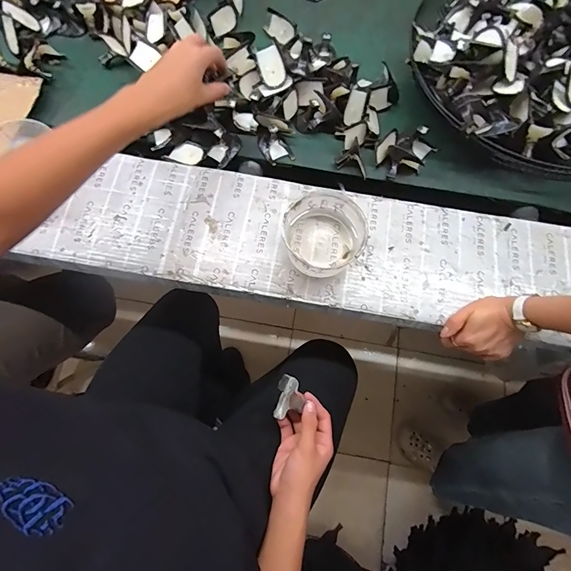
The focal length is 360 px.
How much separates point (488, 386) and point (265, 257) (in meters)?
1.058

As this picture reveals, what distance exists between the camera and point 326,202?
21.38 inches

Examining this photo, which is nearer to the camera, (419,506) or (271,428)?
(271,428)

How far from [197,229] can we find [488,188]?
0.519 meters

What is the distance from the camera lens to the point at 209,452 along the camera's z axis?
448 millimetres

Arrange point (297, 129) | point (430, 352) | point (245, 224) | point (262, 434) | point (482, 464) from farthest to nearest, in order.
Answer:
point (430, 352) > point (482, 464) > point (297, 129) > point (245, 224) > point (262, 434)

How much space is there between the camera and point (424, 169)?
25.37 inches

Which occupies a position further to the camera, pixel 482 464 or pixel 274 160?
pixel 482 464

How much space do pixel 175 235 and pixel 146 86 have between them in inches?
8.11

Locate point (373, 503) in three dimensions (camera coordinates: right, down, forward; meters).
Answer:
(0.295, 0.728, 1.210)

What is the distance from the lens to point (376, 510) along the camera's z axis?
47.22 inches

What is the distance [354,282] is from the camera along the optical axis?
1.791ft

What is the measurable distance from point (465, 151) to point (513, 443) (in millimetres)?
552

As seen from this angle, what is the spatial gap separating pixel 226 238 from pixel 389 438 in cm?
106.5

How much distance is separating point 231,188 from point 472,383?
43.91 inches

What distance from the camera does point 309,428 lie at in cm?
49.7

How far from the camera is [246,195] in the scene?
58.8cm

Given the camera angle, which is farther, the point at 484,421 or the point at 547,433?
the point at 484,421

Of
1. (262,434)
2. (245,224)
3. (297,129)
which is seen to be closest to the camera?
(262,434)

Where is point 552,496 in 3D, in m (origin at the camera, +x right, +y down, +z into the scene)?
(0.419, 0.331, 0.570)

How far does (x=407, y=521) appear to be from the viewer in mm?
1163

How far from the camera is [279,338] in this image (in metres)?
1.367

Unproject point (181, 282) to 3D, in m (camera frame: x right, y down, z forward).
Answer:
(-0.157, -0.005, 0.549)
